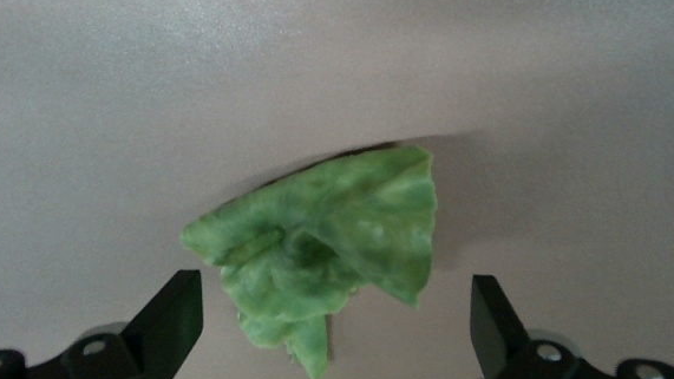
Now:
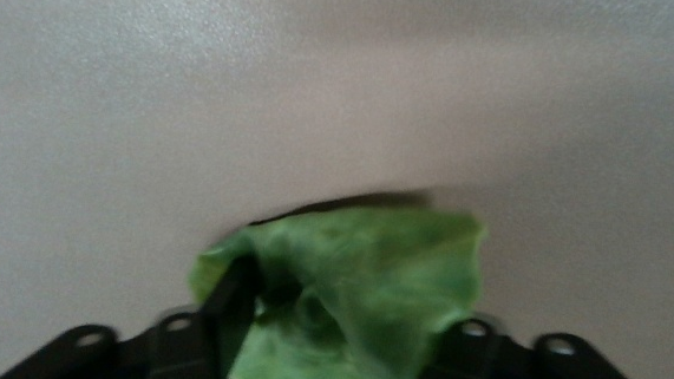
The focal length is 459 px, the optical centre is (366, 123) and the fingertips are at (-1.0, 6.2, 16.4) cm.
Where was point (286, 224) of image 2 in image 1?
[279, 184]
